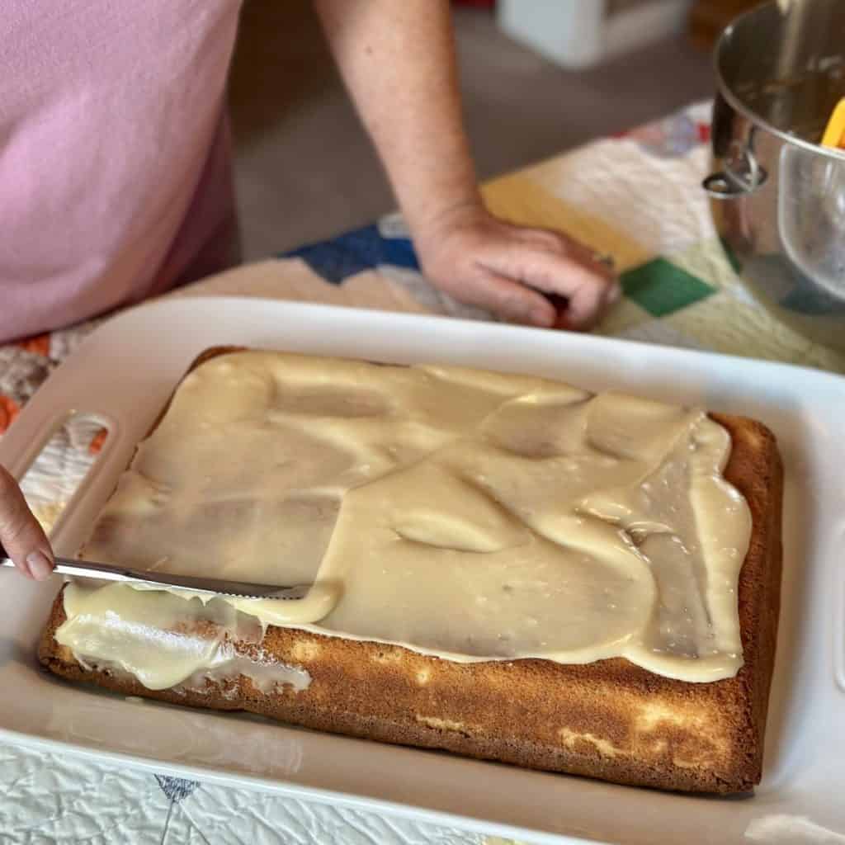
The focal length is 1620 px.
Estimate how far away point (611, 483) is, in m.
0.770
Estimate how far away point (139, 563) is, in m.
0.750
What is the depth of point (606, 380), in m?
0.873
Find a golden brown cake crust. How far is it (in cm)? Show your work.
Position in the image: (535, 692)
Opposite edges: (54, 672), (769, 662)
Size in the image = √((769 − 54)² + (672 − 662)²) = 715 px
Real size ≈ 32.0 cm
Depth = focal length × real size ÷ size in the image = 1620 × 32.0 ÷ 715 = 72.5 cm
